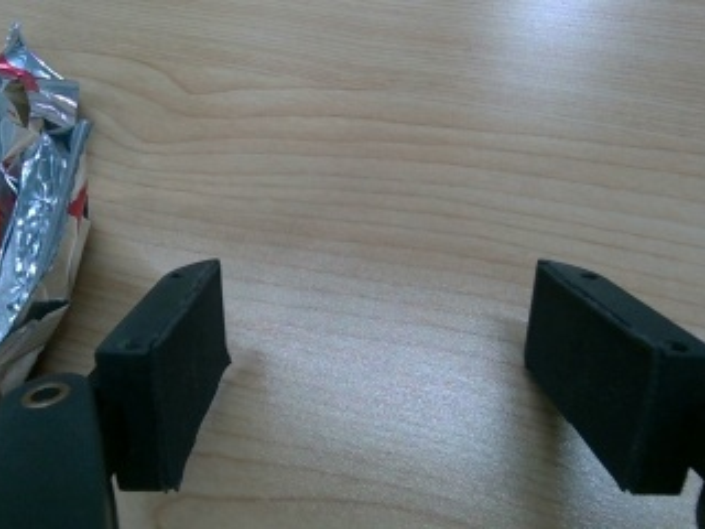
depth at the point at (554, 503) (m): 0.094
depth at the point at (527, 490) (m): 0.095
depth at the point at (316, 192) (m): 0.136
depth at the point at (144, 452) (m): 0.066
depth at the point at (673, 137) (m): 0.140
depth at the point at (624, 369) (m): 0.068
